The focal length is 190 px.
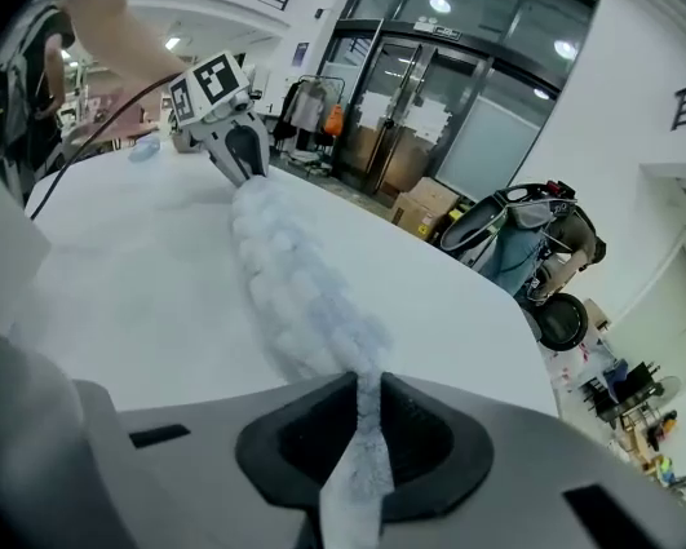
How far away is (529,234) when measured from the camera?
0.76m

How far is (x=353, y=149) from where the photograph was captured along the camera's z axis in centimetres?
292.0

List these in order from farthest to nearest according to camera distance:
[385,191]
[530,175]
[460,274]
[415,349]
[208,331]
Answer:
[385,191] → [530,175] → [460,274] → [415,349] → [208,331]

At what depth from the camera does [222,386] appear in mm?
106

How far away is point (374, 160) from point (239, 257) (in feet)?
10.53

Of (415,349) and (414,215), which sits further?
(414,215)

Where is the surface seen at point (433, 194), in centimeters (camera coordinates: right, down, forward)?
(105.3, -96.6, 206.3)

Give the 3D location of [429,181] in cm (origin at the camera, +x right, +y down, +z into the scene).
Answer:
(105.2, -117.5, 214.4)

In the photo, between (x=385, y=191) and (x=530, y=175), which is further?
(x=385, y=191)

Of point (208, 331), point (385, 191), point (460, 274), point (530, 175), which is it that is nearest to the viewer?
point (208, 331)

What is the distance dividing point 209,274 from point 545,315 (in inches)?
79.96

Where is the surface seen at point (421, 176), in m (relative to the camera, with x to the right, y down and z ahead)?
(1.108, -1.438, 2.501)

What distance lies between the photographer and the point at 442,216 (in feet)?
6.34

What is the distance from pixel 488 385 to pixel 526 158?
281.8 cm

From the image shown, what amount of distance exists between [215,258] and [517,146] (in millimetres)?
3091

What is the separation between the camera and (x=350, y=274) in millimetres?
234

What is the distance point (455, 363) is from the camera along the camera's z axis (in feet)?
0.56

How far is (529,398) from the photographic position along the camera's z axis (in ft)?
0.49

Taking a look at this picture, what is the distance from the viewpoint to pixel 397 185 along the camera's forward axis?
278.3 centimetres

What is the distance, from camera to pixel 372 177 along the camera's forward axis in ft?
9.60

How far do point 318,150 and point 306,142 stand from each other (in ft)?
1.62

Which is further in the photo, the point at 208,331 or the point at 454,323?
the point at 454,323

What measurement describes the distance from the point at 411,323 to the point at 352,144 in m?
3.49
